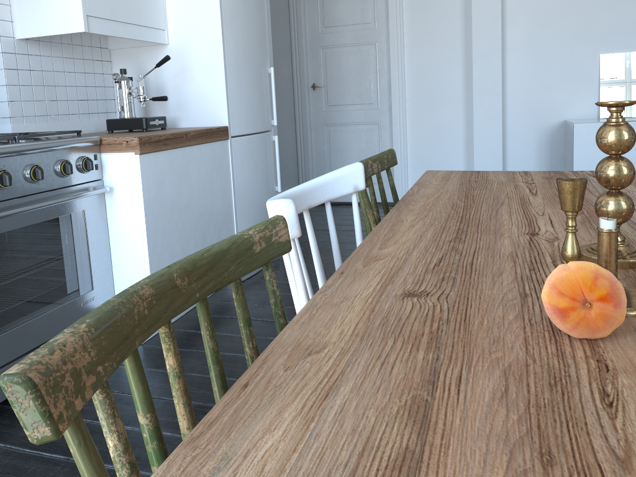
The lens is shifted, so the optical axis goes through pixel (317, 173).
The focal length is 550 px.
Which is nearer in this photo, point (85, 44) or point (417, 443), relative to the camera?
point (417, 443)

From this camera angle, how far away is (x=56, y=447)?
1627mm

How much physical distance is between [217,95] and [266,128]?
0.51m

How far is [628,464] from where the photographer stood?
0.39m

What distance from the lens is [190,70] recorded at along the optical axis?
2.95 m

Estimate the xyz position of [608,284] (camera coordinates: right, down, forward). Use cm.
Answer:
(30, 11, 56)

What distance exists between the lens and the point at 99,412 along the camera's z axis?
0.44 metres

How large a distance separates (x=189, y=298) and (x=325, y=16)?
185 inches

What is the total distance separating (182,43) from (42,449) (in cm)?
201

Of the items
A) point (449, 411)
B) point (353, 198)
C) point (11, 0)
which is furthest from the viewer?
point (11, 0)

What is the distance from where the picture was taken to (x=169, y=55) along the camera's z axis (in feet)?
9.75

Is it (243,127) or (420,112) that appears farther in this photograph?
(420,112)

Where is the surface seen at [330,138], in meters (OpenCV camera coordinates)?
(0.12, -0.33, 5.17)

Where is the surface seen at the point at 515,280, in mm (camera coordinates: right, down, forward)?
(281, 152, 778)

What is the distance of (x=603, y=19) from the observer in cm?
429

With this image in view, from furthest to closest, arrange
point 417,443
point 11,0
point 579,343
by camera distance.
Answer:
point 11,0, point 579,343, point 417,443

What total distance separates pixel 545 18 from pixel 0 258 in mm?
4184

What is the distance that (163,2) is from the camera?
2.92 m

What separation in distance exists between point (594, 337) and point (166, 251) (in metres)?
2.04

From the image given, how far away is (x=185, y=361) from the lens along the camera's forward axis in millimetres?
2150

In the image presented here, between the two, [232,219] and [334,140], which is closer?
[232,219]

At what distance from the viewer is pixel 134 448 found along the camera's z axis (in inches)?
63.2

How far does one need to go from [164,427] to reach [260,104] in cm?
198
